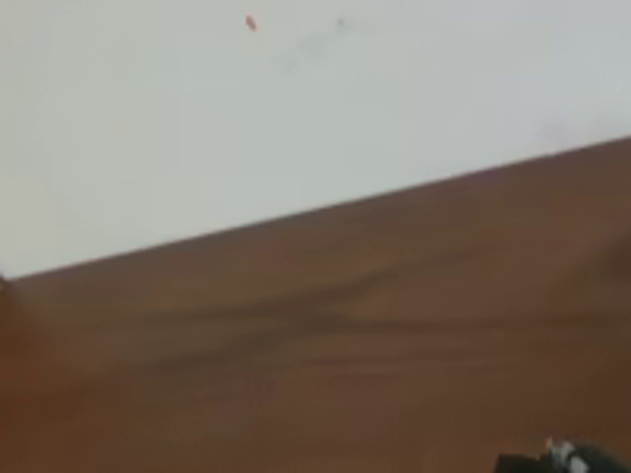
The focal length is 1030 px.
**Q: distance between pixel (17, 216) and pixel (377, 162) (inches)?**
12.2 in

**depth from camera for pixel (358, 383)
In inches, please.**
25.4 in

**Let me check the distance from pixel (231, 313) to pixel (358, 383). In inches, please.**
5.2 in

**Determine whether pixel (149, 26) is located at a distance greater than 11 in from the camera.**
yep

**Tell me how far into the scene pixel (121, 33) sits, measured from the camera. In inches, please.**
26.5 in

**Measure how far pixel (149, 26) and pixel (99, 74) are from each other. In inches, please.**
2.4 in

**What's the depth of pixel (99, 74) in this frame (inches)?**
27.7 in

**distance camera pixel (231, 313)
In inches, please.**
29.1 in

